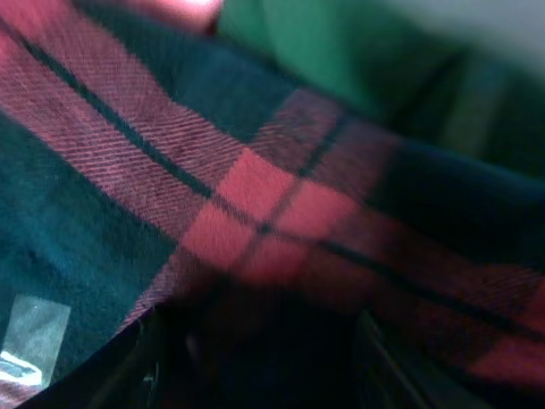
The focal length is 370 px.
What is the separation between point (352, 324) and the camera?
0.098m

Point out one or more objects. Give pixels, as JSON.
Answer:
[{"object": "plaid cloth", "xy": [242, 205]}]

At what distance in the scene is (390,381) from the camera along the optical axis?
6.9cm

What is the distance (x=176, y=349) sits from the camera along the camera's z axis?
93 mm

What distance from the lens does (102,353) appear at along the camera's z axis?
0.066 metres

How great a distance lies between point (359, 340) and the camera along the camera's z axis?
87 mm

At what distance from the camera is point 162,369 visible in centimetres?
8.8
